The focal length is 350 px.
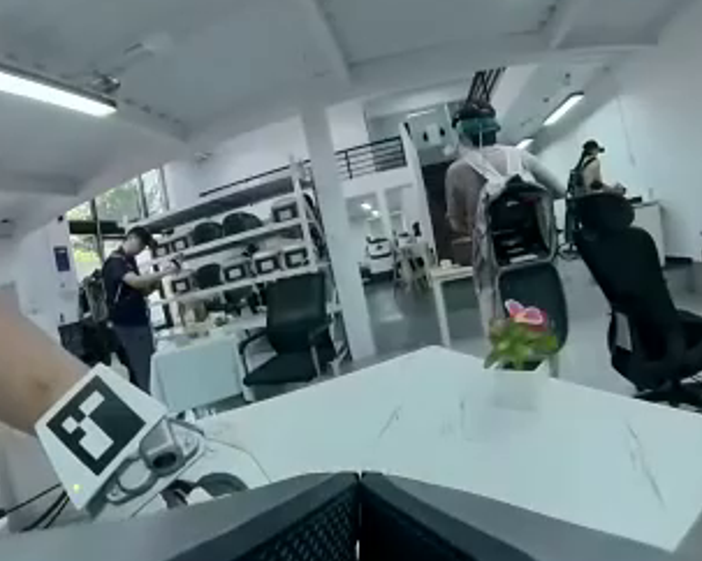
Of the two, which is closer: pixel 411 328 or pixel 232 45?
pixel 232 45

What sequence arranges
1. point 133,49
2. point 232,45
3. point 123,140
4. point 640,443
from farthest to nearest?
point 123,140 → point 232,45 → point 133,49 → point 640,443

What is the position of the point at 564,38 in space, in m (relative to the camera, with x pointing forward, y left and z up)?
(2.765, -2.074, 2.421)

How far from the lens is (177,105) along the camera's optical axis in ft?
10.488

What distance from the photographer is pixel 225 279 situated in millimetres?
3438

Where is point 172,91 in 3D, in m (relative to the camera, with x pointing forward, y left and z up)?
(2.909, 1.673, 1.784)

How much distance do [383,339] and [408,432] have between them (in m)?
3.272

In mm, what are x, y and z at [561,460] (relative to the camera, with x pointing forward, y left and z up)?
(337, -243, -206)

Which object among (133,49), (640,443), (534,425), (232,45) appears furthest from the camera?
(232,45)

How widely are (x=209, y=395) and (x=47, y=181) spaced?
3.703 meters

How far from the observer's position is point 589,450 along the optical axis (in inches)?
13.17

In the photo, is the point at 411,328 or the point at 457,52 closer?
the point at 457,52

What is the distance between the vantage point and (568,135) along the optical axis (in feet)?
14.597

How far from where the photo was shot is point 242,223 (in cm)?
325.2

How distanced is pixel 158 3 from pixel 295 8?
3.146ft

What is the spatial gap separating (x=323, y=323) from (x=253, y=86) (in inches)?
100.68

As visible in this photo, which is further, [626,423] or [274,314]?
[274,314]

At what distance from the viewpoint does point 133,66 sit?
7.651 ft

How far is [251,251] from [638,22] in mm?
4600

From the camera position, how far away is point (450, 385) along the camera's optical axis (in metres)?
0.633

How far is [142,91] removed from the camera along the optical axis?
273.4 centimetres

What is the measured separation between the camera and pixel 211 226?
332.6cm

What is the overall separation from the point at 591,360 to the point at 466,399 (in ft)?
7.694
